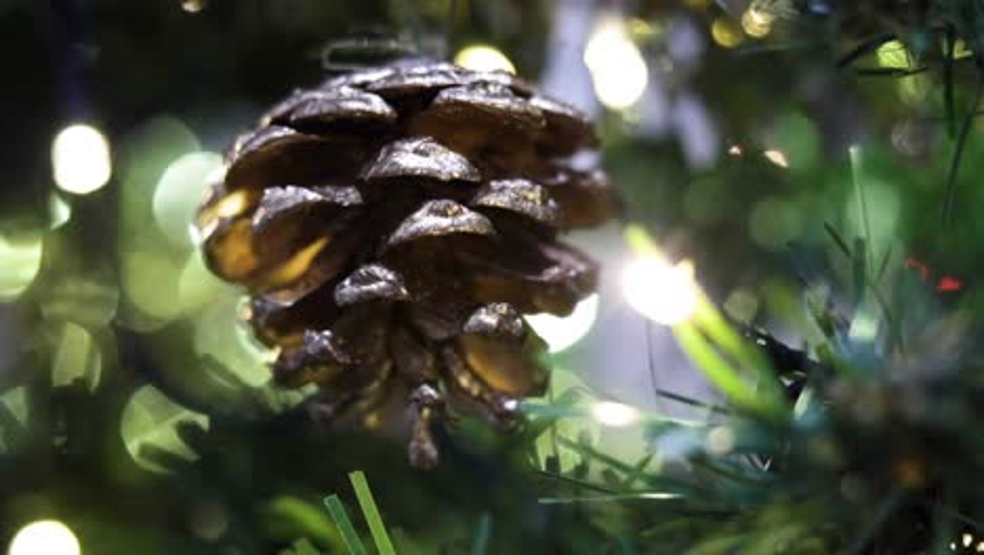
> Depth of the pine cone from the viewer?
19.6 cm
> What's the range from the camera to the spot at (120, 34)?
25.4 cm
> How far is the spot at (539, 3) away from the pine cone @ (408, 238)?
7.9 cm
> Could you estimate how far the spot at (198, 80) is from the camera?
25.8 cm
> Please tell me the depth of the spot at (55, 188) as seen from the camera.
25.1 cm
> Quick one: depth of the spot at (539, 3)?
26.3 cm
